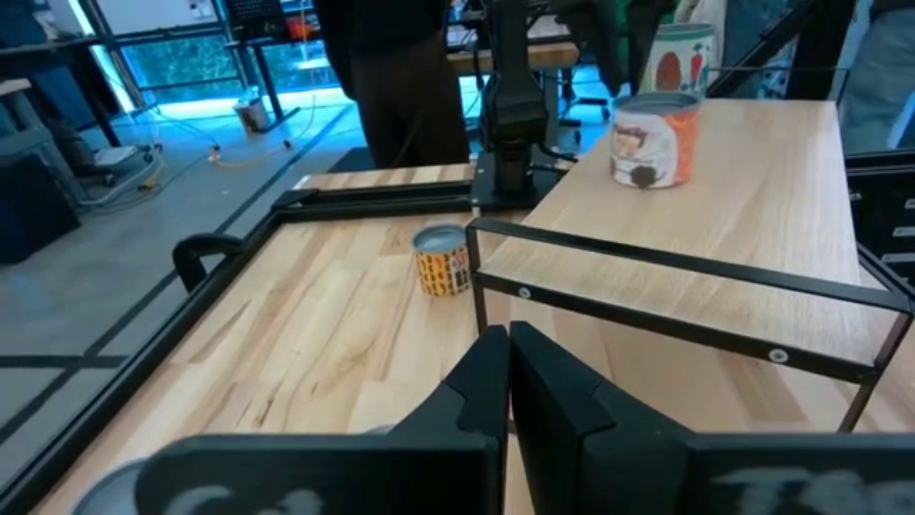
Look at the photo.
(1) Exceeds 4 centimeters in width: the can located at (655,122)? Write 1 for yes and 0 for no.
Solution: 1
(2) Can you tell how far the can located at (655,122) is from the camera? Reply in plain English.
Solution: The depth at the can located at (655,122) is 32.5 centimeters.
